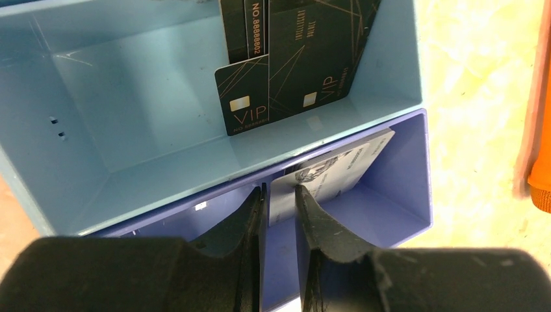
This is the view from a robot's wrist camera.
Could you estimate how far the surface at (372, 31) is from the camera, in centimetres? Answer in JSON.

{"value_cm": 15.0}

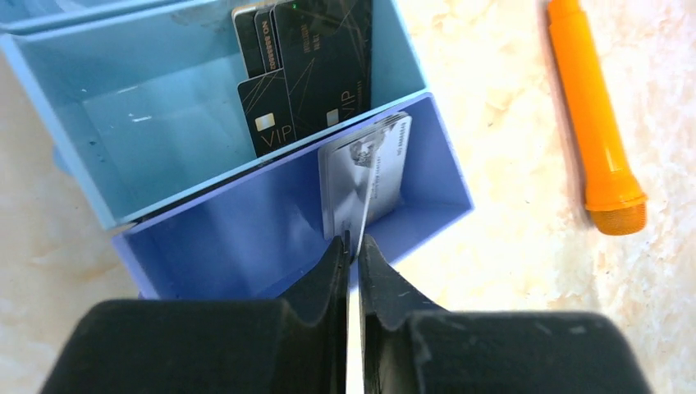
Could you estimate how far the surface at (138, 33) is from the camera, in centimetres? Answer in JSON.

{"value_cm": 15.2}

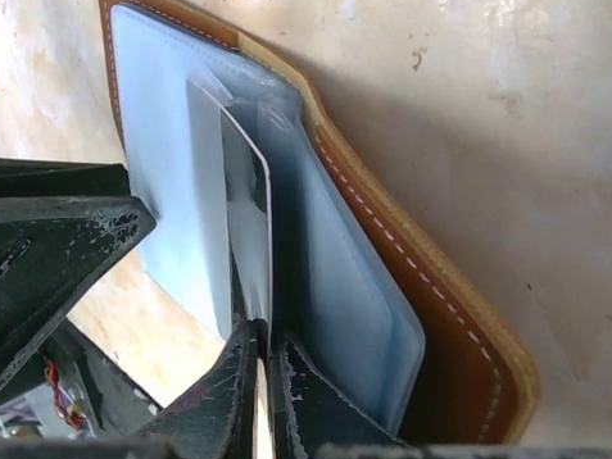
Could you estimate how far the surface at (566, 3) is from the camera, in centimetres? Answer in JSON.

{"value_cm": 7.6}

